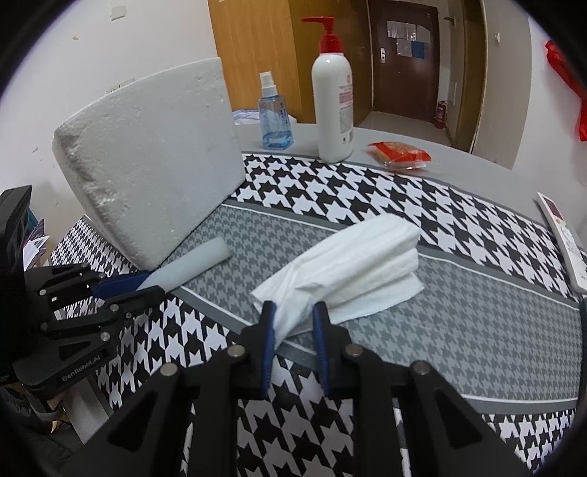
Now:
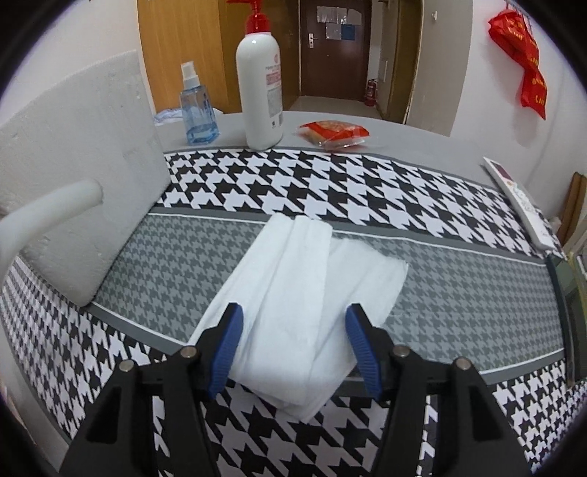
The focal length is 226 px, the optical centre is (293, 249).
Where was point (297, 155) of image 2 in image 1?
[364, 171]
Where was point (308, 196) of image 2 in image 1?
[369, 211]
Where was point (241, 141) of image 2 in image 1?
[313, 152]
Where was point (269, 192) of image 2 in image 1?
[334, 202]
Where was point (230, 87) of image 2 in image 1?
[304, 96]
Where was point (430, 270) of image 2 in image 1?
[465, 293]
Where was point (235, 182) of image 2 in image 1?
[305, 188]
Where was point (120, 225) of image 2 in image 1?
[195, 210]
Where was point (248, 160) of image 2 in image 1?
[318, 171]
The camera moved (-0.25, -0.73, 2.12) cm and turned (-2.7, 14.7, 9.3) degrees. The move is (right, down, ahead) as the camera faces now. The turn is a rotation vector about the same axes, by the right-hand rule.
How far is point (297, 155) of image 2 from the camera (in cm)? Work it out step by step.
Same point in image 1: (364, 171)
Lens distortion: too large to triangulate
Depth ≈ 24.2 cm
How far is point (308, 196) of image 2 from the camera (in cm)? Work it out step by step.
Same point in image 1: (369, 211)
Lens distortion: small
With the camera's turn undone = (369, 211) rotated by (2.7, -14.7, -9.3) degrees = (301, 195)
Shift in x = 301 - 308 = -7 px, too small to triangulate
Depth ≈ 19.4 cm
